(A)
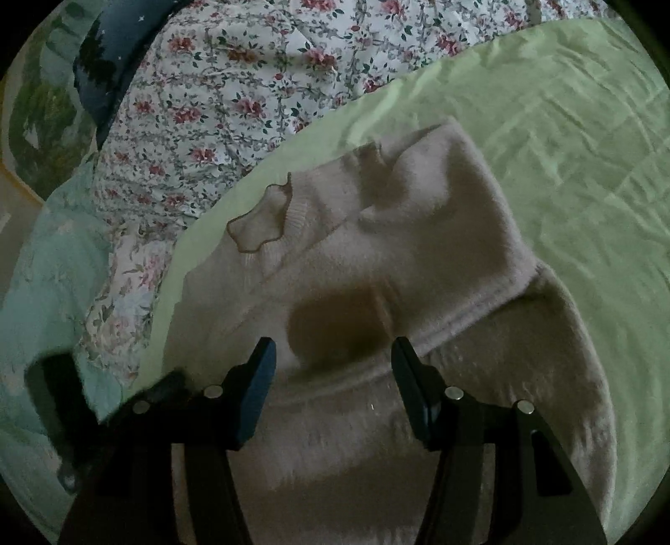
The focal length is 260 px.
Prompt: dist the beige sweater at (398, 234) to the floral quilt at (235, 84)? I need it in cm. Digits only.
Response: 36

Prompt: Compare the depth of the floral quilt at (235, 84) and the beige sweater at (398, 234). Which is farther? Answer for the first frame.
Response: floral quilt

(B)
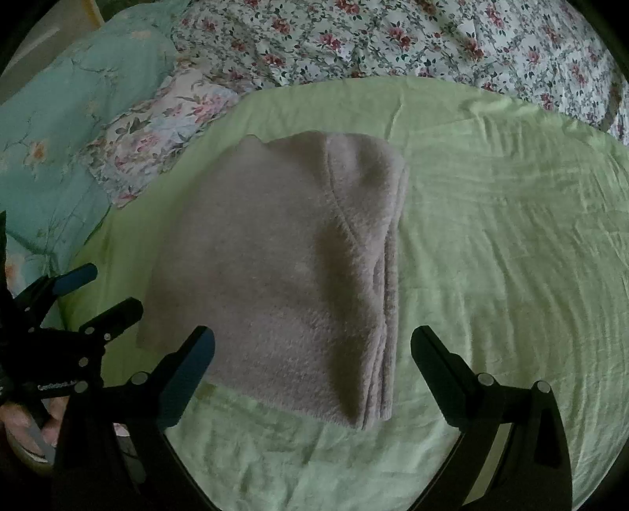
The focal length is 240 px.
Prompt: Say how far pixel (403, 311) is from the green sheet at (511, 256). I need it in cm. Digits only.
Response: 13

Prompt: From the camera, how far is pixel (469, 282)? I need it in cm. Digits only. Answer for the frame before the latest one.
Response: 13

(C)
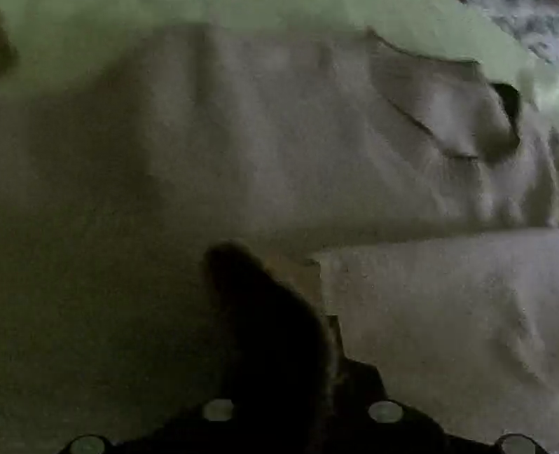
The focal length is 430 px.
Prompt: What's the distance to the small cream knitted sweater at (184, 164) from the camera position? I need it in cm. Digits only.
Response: 19

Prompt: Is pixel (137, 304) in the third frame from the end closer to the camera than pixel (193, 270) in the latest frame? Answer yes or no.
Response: No.

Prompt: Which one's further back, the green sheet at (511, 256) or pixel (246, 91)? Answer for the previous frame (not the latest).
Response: pixel (246, 91)

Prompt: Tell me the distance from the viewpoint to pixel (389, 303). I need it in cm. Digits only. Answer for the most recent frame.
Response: 19

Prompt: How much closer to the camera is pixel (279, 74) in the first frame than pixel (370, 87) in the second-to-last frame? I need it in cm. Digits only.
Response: 7

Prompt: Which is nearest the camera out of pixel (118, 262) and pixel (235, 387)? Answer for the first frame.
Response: pixel (235, 387)

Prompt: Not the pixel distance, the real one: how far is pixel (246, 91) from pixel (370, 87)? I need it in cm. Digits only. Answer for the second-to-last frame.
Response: 34

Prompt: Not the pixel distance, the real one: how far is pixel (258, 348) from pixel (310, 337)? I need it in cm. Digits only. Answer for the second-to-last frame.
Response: 4

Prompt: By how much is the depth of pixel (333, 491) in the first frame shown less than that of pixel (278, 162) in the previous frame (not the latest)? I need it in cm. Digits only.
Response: 13

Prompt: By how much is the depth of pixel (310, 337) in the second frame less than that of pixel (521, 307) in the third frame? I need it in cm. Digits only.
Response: 7

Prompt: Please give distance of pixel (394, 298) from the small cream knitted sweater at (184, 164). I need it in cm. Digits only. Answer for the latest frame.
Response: 11

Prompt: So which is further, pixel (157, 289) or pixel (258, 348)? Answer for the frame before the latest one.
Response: pixel (157, 289)

